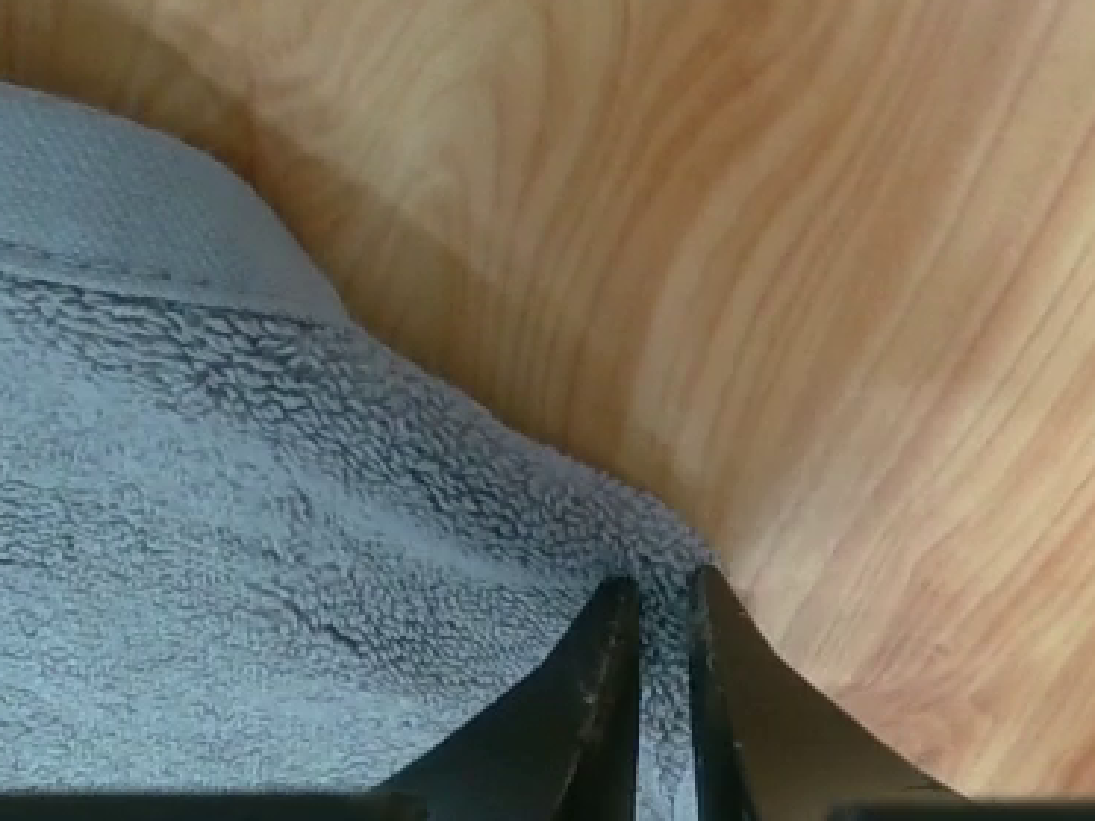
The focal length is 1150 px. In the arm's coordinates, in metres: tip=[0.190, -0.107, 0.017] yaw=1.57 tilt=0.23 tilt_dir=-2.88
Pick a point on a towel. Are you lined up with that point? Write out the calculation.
Towel: at (107, 516)
Spot straight below the gripper: (664, 607)
Offset right in the picture ≈ -0.071 m
Offset up in the picture ≈ 0.012 m
Picture right, in the arm's axes = (cos(yaw), sin(yaw)) = (cos(1.57), sin(1.57)) = (0.001, 1.000)
Picture up, in the arm's axes = (-sin(yaw), cos(yaw)) = (-1.000, 0.001)
Move = offset right × picture right + offset up × picture up = -0.071 × (0.001, 1.000) + 0.012 × (-1.000, 0.001) = (-0.012, -0.071) m
New position = tip + move = (0.190, -0.107) + (-0.012, -0.071) = (0.178, -0.178) m
Distance to move = √((-0.012)² + (-0.071)²) = 0.072 m
Lined up (within 0.02 m)? 0.072 ≥ 0.02, so no
